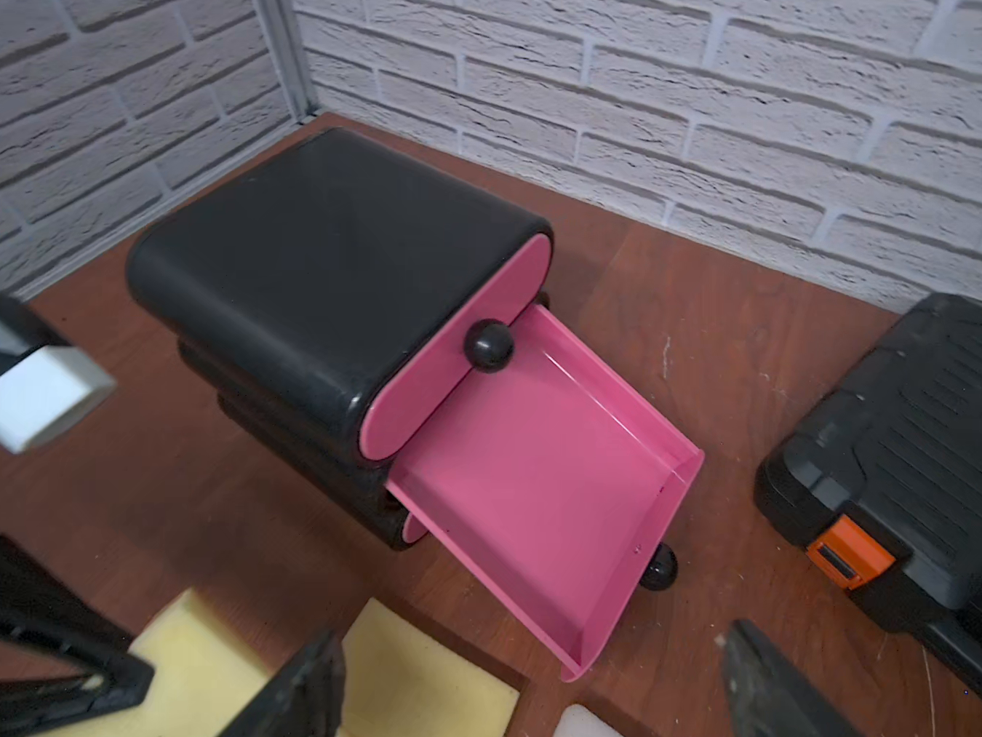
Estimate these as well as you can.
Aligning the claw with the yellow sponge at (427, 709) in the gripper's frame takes 7cm to the left and 22cm down.
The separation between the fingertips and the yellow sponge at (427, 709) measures 26cm.
